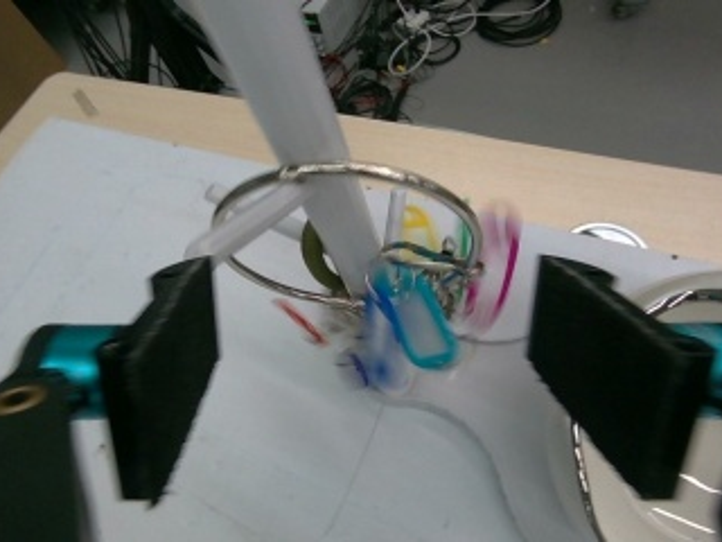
(1) whether the white post at x=296, y=102 is farther from the viewer than the surface at x=438, y=165
(Y/N)
Solution: N
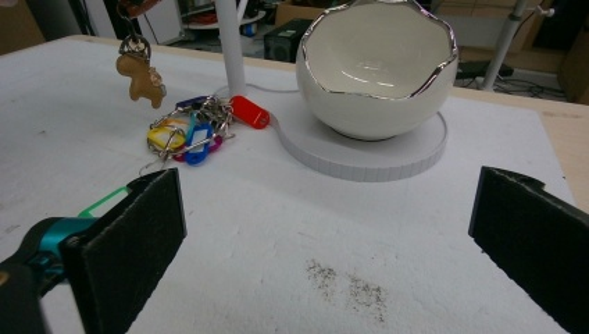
(2) whether the surface at x=461, y=61 is farther from the viewer than the brown figure charm at x=142, y=80
(Y/N)
Solution: Y
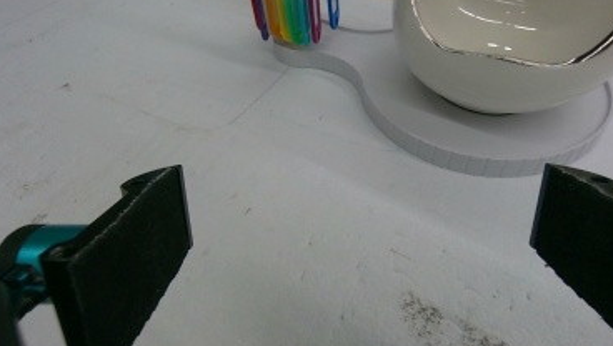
(3) whether the flat white stand at x=468, y=132 is farther from the viewer than the surface at x=488, y=275
(Y/N)
Solution: Y
